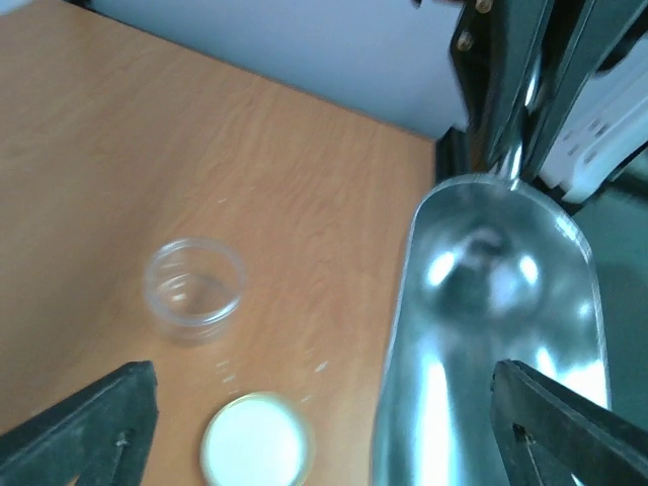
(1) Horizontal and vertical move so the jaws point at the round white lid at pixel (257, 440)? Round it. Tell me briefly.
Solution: The offset is 5 cm left and 21 cm down.
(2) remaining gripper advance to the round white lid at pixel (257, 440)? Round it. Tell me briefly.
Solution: About 16 cm along the axis.
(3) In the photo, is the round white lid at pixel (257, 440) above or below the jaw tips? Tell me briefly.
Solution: The round white lid at pixel (257, 440) appears below the jaw tips in the photo.
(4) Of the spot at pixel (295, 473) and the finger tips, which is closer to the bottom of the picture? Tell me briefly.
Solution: The spot at pixel (295, 473) is nearer the bottom of the picture than the finger tips.
